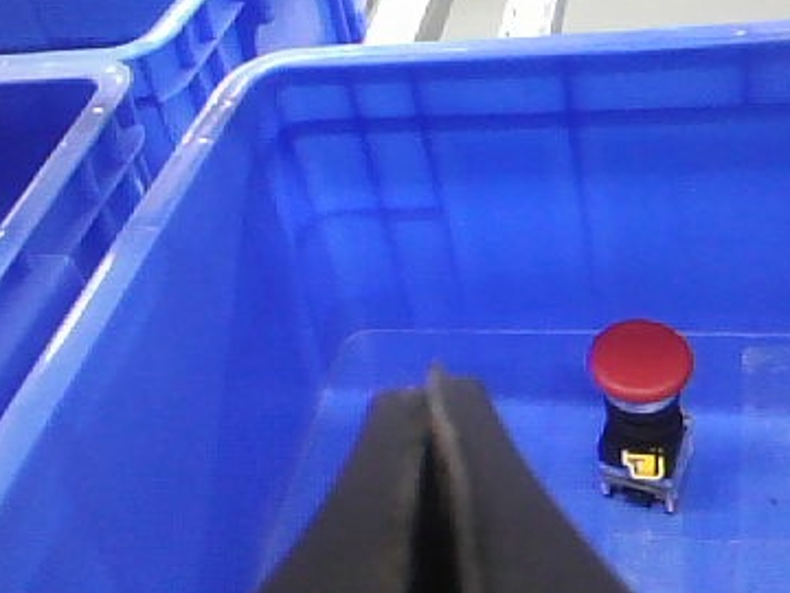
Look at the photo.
Is the horizontal gap from the red button at column 641, row 359 to the right edge bigger than half the image width?
no

Would panning the wrist camera slightly left bring the red button at column 641, row 359 nearer the image centre?
no

